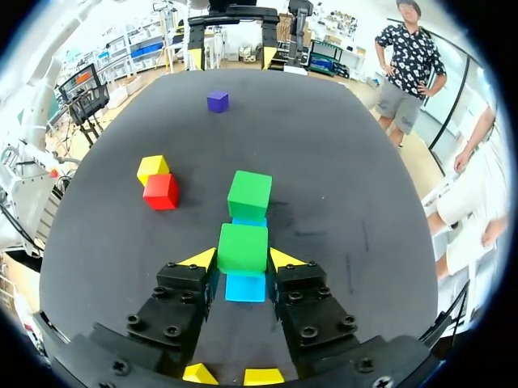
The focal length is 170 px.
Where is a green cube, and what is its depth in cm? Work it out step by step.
Location: (248, 194)
Endpoints: (244, 219), (253, 173)
Apparent size = √((253 − 244)² + (219 − 173)²) = 47 px
True size ≈ 3.8 cm
Depth = focal length × true size ÷ apparent size = 170 × 3.8 ÷ 47 = 13.7 cm
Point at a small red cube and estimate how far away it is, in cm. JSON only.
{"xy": [160, 191], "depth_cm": 16.1}
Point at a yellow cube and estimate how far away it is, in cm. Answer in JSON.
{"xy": [151, 165], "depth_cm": 18.1}
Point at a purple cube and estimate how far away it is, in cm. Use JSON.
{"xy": [218, 99], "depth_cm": 27.5}
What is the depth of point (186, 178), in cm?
20.8
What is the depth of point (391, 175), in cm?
22.4
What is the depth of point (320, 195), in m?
0.199
